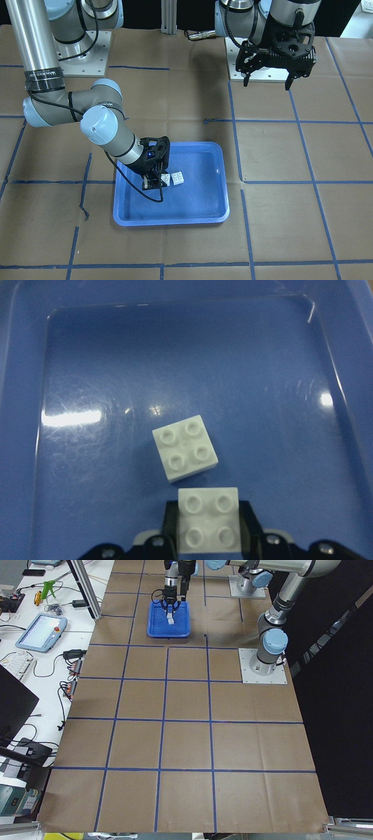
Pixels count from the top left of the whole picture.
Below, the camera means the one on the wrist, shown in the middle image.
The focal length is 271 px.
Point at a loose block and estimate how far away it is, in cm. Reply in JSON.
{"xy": [185, 448], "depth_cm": 16.6}
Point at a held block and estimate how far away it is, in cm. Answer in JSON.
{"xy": [208, 519], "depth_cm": 14.3}
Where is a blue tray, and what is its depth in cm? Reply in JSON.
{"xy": [104, 349], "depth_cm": 20.9}
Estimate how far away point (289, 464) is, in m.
0.183
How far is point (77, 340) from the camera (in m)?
0.211
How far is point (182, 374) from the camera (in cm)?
20.4
